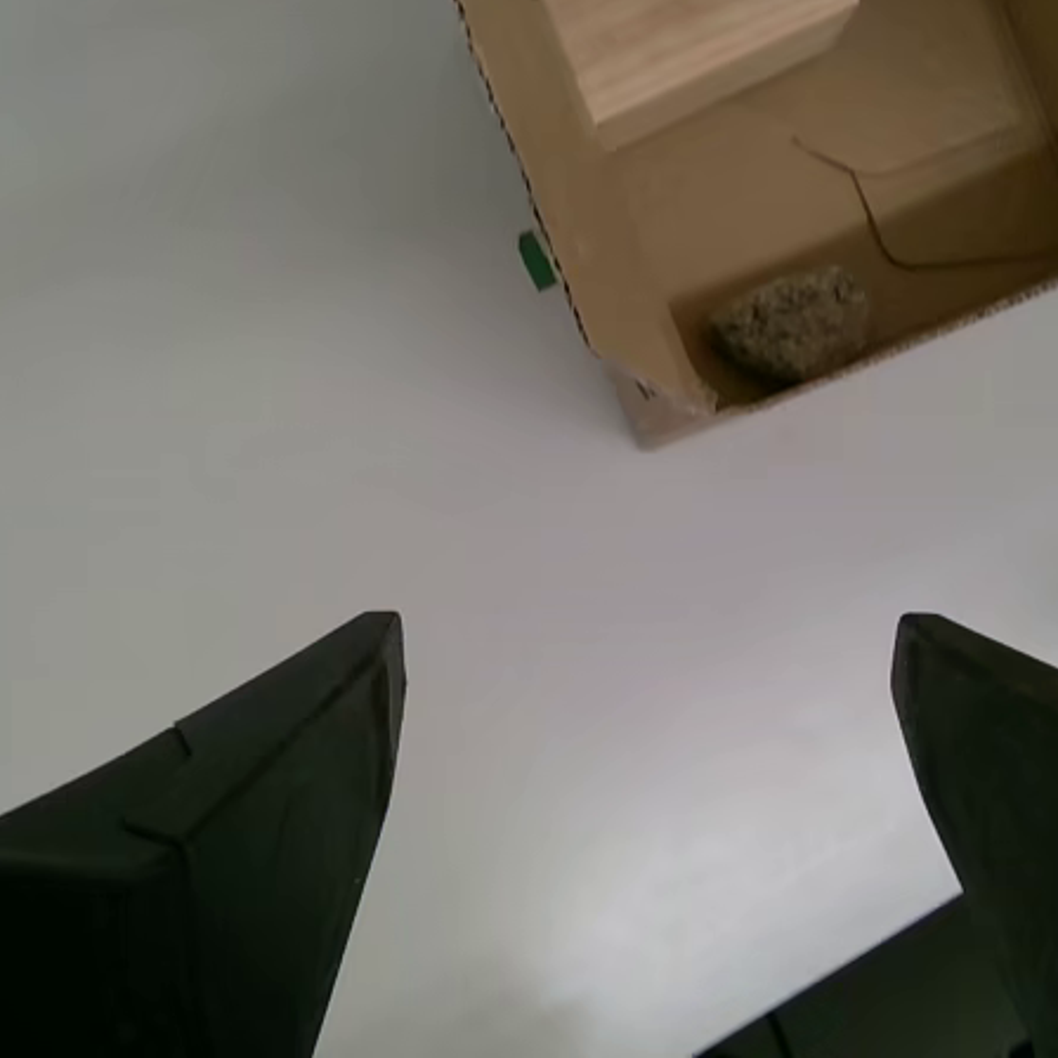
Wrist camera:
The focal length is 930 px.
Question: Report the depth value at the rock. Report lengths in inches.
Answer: 14.9 in

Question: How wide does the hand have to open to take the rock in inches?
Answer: 1.7 in

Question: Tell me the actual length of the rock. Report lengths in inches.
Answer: 2.4 in

